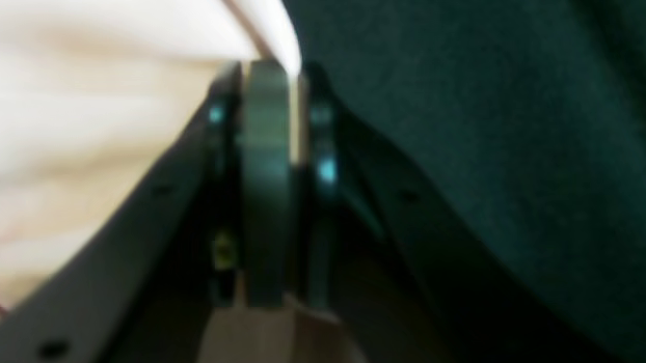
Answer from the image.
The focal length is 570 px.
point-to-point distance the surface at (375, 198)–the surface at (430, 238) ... 11 mm.
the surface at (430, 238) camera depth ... 75 mm.
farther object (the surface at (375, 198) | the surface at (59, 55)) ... The surface at (59, 55).
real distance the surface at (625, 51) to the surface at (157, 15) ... 104 mm.
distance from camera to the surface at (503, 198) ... 130 mm.
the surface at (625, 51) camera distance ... 132 mm.
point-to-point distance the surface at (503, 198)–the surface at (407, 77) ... 34 mm.
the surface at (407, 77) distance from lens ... 125 mm.
